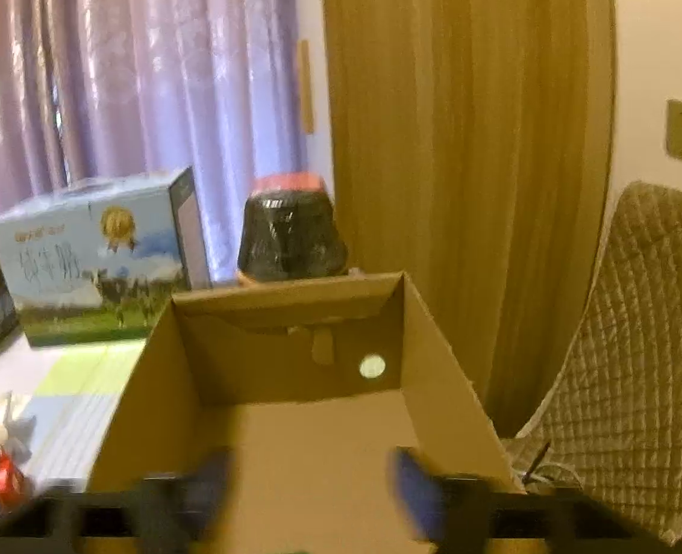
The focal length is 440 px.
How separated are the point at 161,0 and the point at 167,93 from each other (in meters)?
0.332

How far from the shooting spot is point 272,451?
0.377 metres

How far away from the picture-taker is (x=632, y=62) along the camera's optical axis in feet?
1.927

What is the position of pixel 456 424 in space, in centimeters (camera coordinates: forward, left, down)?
(26.8, -7.4, 9.1)

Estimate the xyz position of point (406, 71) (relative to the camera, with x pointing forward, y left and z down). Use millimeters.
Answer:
(619, -100, -307)

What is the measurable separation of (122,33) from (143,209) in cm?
114.6

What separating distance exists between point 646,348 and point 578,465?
25.6 cm

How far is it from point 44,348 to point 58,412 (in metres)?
0.171

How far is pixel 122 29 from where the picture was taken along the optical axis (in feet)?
3.969

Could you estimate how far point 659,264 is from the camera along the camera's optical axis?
1.765 feet

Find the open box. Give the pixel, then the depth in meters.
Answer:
[440,353], 0.305 meters

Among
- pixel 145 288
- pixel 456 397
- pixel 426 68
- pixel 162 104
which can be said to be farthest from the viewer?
pixel 162 104

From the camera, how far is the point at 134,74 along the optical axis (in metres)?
1.284

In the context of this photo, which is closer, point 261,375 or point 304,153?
point 261,375

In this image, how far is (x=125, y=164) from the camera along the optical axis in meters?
1.383

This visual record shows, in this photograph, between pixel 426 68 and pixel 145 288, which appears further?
pixel 426 68

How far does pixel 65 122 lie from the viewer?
4.086ft

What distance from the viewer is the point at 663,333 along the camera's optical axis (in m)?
0.519
